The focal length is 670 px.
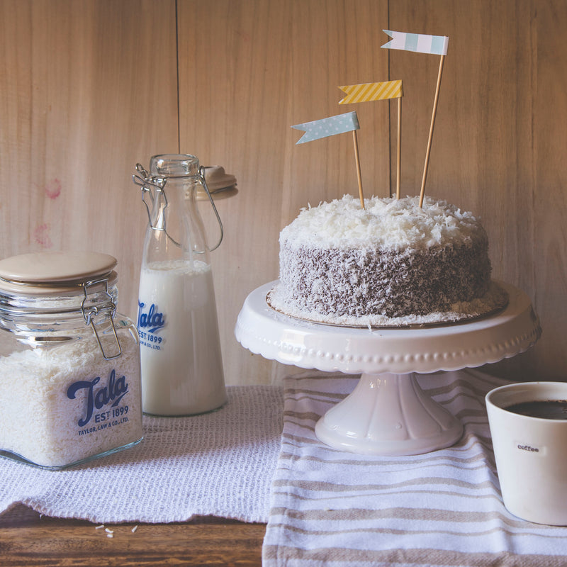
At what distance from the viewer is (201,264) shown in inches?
37.4

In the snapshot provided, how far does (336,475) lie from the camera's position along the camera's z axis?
76cm

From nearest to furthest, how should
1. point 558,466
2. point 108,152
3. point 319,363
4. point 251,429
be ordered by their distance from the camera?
point 558,466 < point 319,363 < point 251,429 < point 108,152

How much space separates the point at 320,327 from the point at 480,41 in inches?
22.2

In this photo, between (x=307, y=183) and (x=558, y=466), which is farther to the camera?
(x=307, y=183)

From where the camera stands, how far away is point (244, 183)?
1.09 m

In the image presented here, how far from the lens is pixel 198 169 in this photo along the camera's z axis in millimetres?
948

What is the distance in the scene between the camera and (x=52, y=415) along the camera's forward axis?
0.76 m

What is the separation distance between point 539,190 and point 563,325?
0.22 metres

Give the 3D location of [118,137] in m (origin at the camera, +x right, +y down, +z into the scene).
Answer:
(-0.27, -0.23, 1.08)

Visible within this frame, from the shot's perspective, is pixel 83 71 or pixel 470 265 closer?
pixel 470 265

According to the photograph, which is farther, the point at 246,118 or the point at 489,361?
the point at 246,118

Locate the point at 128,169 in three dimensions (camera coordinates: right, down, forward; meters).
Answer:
(-0.25, -0.18, 1.09)

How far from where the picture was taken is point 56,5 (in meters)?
1.05

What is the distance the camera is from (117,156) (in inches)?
42.8

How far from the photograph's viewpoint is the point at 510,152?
1.06 m

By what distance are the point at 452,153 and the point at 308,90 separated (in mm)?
248

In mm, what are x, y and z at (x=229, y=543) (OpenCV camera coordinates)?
(-51, 249, 644)

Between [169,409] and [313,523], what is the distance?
0.35 metres

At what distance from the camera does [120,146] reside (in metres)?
1.08

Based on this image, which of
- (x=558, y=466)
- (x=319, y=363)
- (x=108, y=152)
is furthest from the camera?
(x=108, y=152)

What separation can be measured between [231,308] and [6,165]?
0.43 m

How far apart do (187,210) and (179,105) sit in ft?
0.73
